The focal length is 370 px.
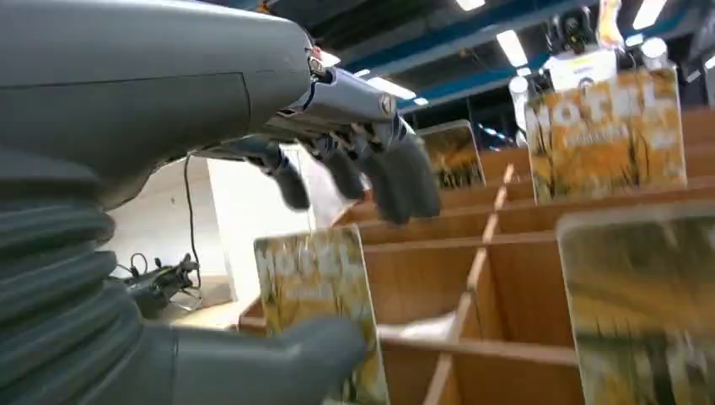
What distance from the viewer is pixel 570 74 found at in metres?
1.914

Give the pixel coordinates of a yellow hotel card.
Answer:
(316,295)
